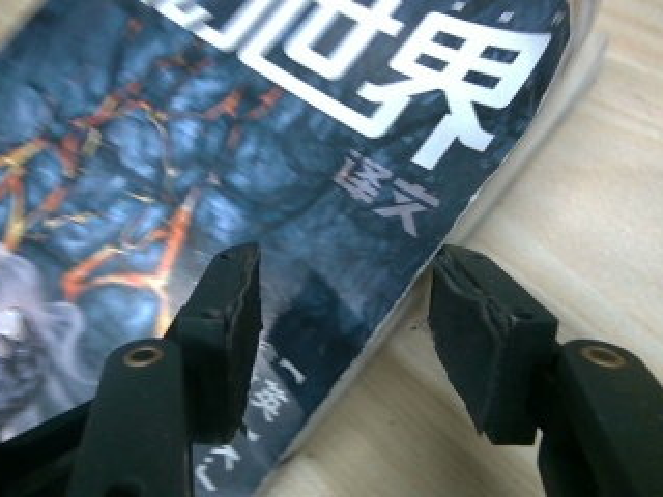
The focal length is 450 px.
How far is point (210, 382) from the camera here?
7.0cm

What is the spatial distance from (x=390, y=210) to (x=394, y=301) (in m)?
0.024

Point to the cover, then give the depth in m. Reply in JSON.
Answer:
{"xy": [181, 133], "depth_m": 0.142}

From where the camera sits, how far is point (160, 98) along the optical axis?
0.487 feet

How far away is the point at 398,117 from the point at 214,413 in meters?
0.091

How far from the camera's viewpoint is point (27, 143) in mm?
156

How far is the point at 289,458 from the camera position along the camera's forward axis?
4.42 inches

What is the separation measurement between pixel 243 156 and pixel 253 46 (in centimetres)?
4.0

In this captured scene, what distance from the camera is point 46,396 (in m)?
0.127

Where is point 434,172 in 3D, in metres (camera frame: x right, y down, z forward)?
(0.027, -0.020, 0.119)

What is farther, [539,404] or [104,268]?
[104,268]

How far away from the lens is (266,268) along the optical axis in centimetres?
12.3

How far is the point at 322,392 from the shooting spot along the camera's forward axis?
0.111 m

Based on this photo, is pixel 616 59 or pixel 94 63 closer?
pixel 616 59

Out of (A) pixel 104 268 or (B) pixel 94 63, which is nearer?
(A) pixel 104 268

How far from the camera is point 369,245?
0.389ft

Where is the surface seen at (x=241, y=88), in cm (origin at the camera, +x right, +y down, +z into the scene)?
(-2.9, -5.1, 14.2)

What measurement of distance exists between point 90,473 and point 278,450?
2.71 inches
